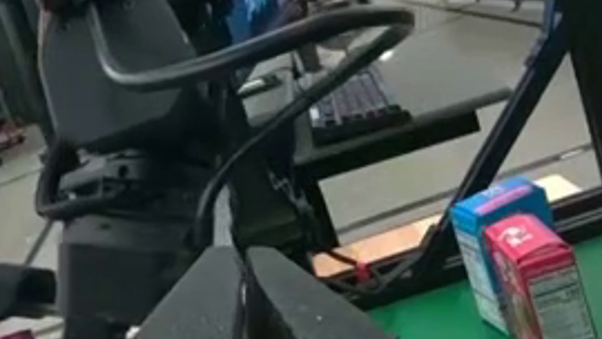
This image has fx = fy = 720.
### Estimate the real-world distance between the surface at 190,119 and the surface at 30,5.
~103.8 cm

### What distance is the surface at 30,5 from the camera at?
~120.6 cm

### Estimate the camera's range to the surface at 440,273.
~81.3 cm

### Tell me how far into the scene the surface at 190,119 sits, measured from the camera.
~30.1 cm

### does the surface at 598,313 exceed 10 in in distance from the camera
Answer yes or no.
yes

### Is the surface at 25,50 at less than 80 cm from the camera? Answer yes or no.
no

